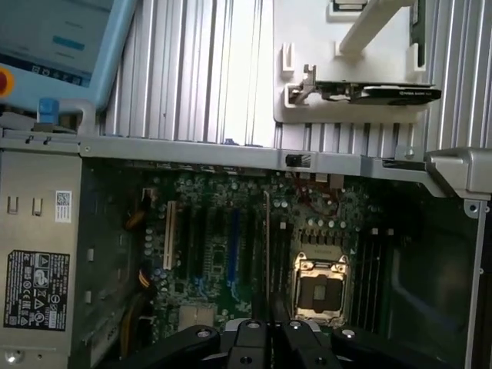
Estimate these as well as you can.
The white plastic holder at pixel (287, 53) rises 25 millimetres from the work surface.
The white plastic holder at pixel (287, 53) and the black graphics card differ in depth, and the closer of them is the black graphics card.
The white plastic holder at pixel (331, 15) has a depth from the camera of 390 millimetres.
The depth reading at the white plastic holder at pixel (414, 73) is 381 millimetres.
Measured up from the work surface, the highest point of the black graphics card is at 79 millimetres.
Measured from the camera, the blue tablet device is 374 millimetres away.
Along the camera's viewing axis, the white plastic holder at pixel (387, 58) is 398 millimetres out.
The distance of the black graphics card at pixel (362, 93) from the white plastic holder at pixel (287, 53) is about 116 millimetres.
